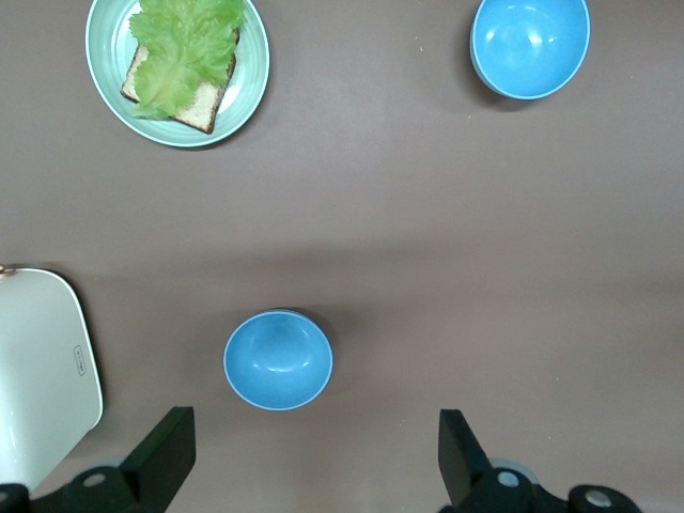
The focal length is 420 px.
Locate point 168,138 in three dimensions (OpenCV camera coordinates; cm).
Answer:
(-20.7, -14.4, 48.2)

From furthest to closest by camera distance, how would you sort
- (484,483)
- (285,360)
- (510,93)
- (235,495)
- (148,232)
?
(235,495) > (285,360) > (148,232) > (510,93) > (484,483)

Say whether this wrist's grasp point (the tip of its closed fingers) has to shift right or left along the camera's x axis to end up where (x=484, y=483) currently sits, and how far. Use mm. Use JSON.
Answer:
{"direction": "right", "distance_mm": 46}

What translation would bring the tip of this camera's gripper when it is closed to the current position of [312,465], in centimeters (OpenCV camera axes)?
(-3.8, 24.1, 44.8)

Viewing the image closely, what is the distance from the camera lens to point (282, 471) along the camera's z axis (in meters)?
0.61

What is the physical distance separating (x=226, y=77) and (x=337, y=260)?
0.833ft

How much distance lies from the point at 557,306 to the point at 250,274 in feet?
1.40

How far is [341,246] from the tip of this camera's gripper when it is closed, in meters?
0.39

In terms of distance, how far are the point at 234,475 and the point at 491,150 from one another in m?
0.58

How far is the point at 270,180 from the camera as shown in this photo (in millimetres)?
517

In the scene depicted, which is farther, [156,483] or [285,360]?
[285,360]

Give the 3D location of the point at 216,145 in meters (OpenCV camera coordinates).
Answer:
(-0.157, -0.141, 0.504)

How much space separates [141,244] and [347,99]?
316 millimetres

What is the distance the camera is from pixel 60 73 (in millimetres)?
476

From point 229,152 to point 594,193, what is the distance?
1.565 feet

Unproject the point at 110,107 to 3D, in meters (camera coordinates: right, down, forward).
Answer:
(-0.266, -0.174, 0.465)

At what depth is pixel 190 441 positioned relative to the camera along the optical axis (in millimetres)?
145

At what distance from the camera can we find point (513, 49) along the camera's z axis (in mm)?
491

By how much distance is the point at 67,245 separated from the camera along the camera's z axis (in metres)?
0.52

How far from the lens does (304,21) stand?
479 millimetres

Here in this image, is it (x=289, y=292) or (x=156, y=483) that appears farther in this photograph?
(x=289, y=292)

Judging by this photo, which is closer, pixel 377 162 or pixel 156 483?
pixel 156 483

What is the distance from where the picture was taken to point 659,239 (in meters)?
0.56

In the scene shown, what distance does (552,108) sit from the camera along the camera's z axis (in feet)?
1.70

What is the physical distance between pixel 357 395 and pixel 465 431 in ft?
1.58

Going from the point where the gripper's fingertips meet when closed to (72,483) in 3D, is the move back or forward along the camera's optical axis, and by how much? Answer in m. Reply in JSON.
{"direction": "back", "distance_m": 0.061}

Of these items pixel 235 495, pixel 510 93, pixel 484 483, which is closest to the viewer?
pixel 484 483
